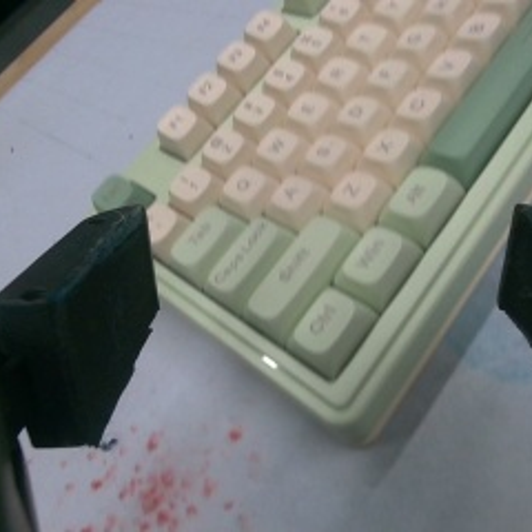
Does the Ctrl key located at (333, 326) measure wider than 1.1 in across? Yes or no?
No

Which object has the greater depth, the Ctrl key located at (333, 326) or the keyboard located at (366, 129)? Reply in plain English.
Of the Ctrl key located at (333, 326) and the keyboard located at (366, 129), the camera is farther from the keyboard.

